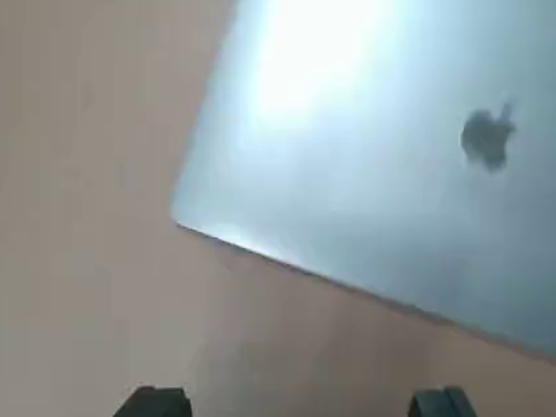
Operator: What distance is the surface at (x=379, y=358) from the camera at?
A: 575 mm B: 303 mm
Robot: B
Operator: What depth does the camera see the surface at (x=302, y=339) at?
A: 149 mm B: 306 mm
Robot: B
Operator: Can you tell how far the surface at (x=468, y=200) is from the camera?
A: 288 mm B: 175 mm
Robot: A
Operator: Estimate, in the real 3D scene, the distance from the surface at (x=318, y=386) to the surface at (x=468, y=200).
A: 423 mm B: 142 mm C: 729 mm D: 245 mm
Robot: B
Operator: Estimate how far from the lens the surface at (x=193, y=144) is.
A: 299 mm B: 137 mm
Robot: A
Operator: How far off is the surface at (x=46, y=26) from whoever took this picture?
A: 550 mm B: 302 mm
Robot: B
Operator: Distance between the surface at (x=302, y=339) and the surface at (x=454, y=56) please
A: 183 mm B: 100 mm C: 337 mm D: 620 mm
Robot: A
